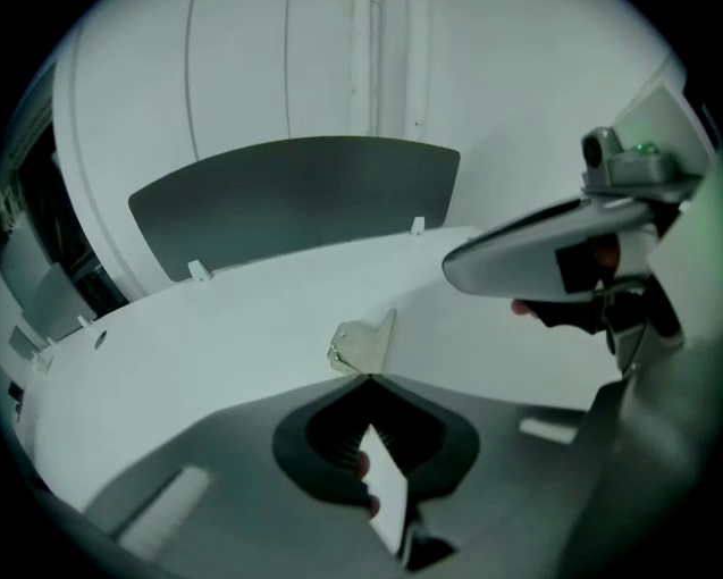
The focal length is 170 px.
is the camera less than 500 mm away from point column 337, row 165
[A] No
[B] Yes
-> B
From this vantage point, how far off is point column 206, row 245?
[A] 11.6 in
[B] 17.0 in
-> A
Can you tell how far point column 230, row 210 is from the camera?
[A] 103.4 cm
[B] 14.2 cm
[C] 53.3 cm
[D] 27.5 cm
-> D
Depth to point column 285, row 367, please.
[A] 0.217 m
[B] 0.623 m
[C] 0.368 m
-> A
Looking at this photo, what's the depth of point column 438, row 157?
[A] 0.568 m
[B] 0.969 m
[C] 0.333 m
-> C
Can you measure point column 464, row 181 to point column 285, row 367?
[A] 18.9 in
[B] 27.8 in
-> B
